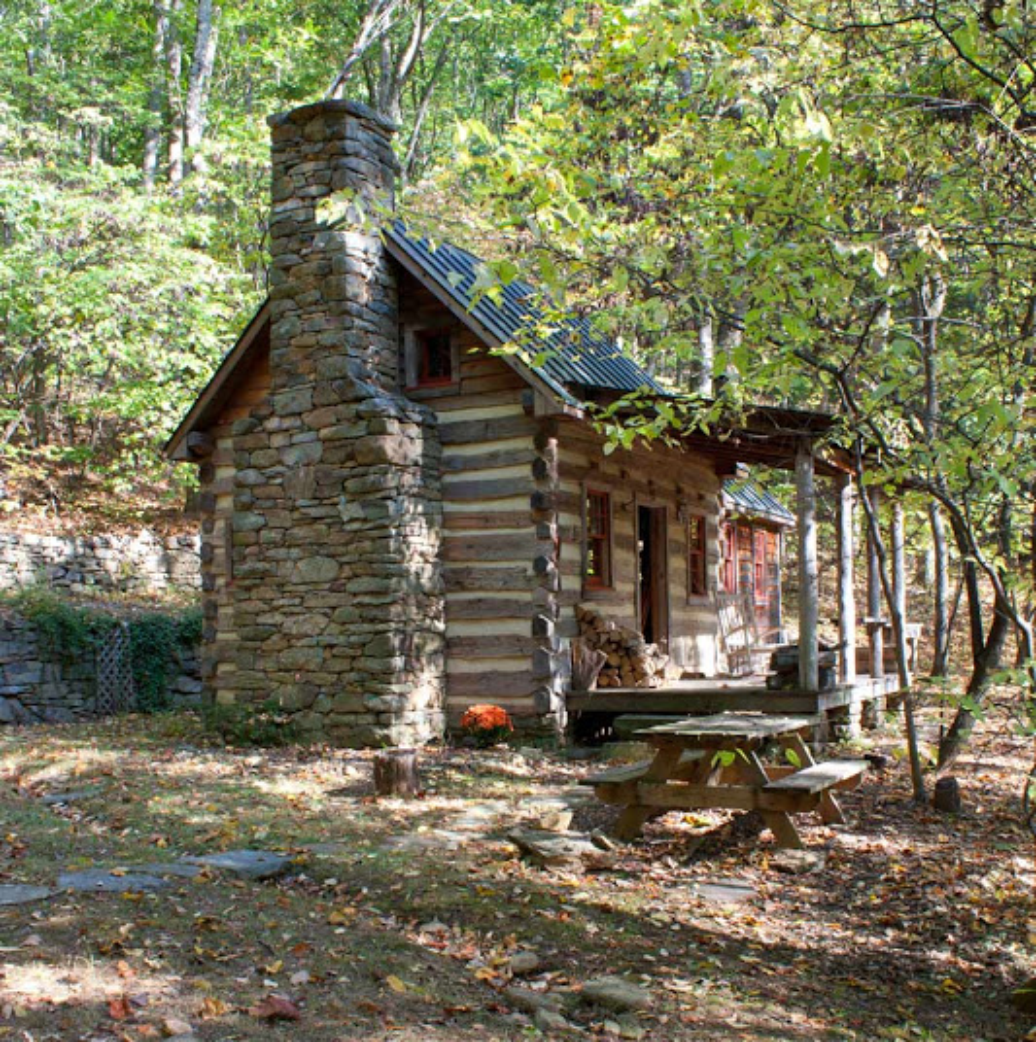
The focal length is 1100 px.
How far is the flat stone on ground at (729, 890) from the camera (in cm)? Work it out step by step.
Endpoints: (695, 892), (756, 892)
Physical span ≈ 38.4 cm
Apparent span = 756 - 695 = 61 px
Depth = focal length · physical span / apparent span = 1100 · 38.4 / 61 = 692.5 cm
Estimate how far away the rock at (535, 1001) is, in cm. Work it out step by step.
Endpoints: (501, 994), (560, 1009)
Physical span ≈ 27.6 cm
Apparent span = √((560 - 501)² + (1009 - 994)²) = 61 px
Depth = focal length · physical span / apparent span = 1100 · 27.6 / 61 = 497.7 cm
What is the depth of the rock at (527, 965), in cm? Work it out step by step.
Endpoints: (507, 964), (545, 964)
Physical span ≈ 18.8 cm
Apparent span = 545 - 507 = 38 px
Depth = focal length · physical span / apparent span = 1100 · 18.8 / 38 = 544.2 cm
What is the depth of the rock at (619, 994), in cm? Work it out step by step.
Endpoints: (580, 986), (651, 1002)
Physical span ≈ 33.3 cm
Apparent span = √((651 - 580)² + (1002 - 986)²) = 73 px
Depth = focal length · physical span / apparent span = 1100 · 33.3 / 73 = 501.8 cm
